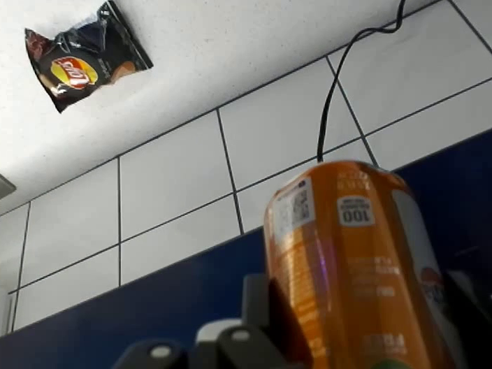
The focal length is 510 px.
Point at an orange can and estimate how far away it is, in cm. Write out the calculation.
Pixel: (353, 268)
Edge pixels: (279, 321), (439, 273)
Apparent span = sqrt((439 - 279)^2 + (321 - 273)^2) = 167 px
Physical span: about 4.6 cm
Distance = focal length * physical span / apparent span = 510 * 4.6 / 167 = 14.0 cm
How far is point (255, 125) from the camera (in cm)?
81.1
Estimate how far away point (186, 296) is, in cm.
24.9
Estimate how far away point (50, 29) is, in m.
0.724
